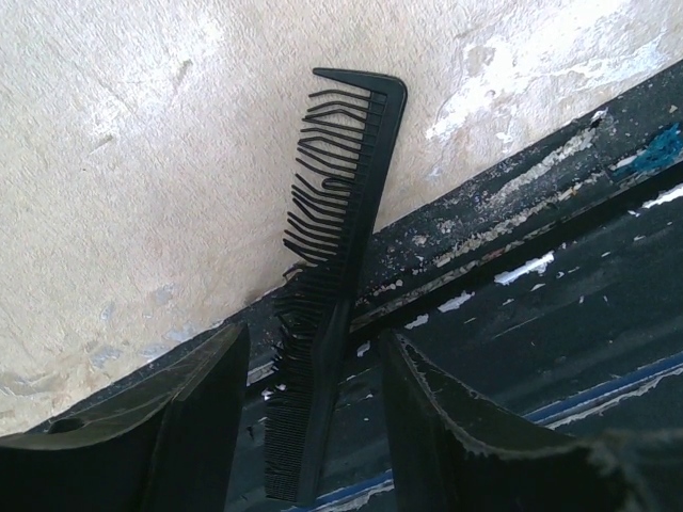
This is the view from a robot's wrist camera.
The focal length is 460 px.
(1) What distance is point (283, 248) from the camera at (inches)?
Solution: 5.4 in or so.
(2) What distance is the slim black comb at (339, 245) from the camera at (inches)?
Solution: 5.3 in or so.
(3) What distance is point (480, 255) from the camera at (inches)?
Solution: 5.5 in or so.
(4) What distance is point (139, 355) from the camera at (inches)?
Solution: 6.3 in or so.
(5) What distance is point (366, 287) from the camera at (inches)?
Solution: 5.8 in or so.
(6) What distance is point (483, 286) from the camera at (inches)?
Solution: 5.6 in or so.
